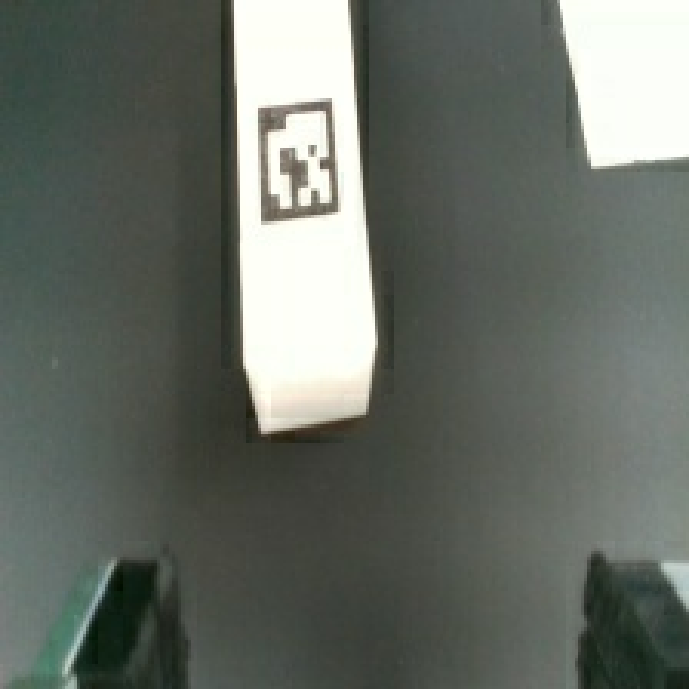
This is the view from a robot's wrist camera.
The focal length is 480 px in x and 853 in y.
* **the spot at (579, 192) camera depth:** 0.160 metres.
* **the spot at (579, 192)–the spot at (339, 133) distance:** 0.084 metres.
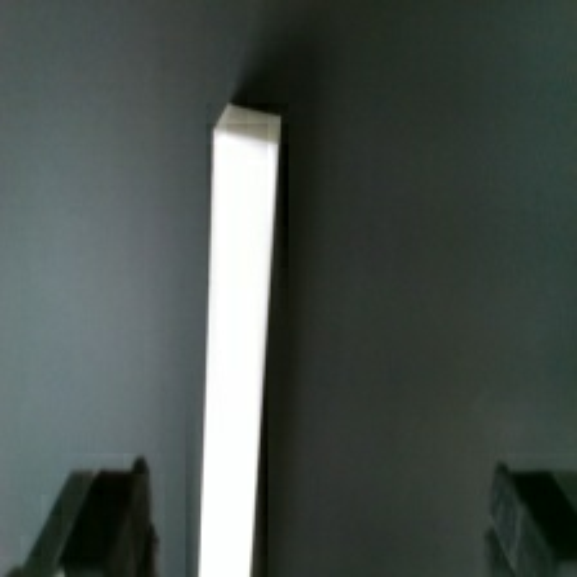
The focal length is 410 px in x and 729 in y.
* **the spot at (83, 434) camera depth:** 0.189 metres.
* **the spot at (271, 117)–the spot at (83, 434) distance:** 0.121 metres.
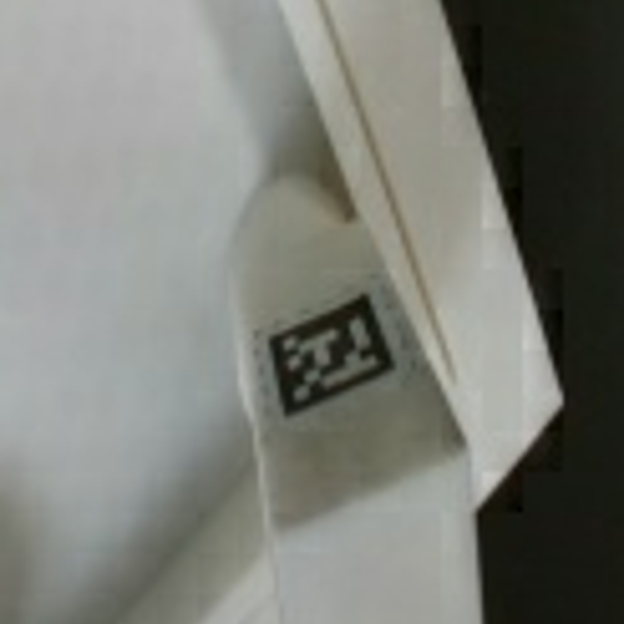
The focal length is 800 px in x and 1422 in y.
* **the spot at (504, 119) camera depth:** 0.211 metres.
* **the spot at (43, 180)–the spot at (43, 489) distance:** 0.047 metres.
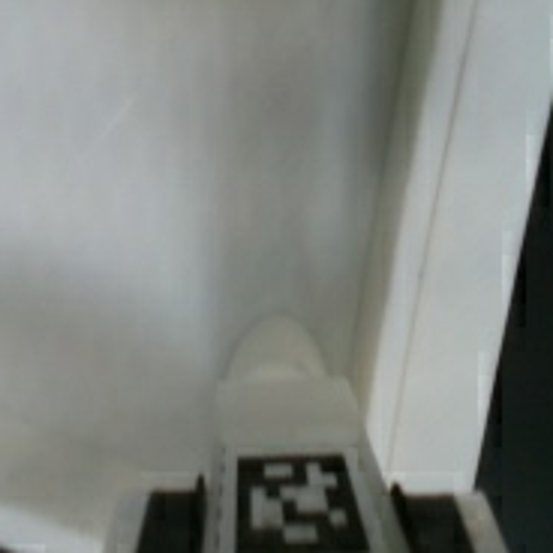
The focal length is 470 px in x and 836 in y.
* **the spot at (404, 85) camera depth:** 0.127 metres.
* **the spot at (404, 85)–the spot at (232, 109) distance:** 0.047 metres.
